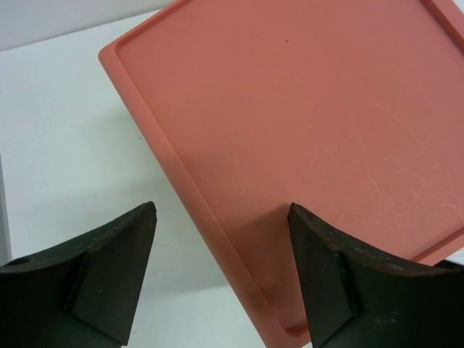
Should you shift left or right to be lined up with the orange box seen at x=304, y=109?
Answer: Right.
fingertips to the orange box seen at x=304, y=109, forward component along the gripper's pointing direction only?
Answer: About 4.0 centimetres.
